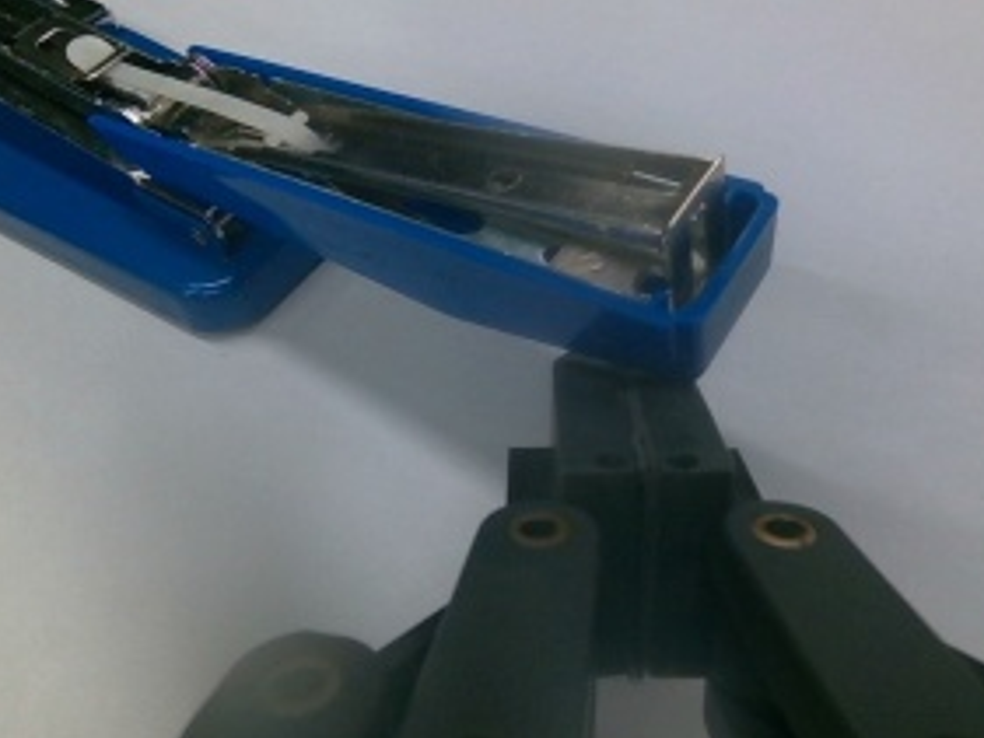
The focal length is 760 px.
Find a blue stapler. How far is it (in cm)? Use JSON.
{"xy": [208, 169], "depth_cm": 12.1}
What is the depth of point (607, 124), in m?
0.171
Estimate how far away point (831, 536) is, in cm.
6.9
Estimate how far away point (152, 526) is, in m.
0.120
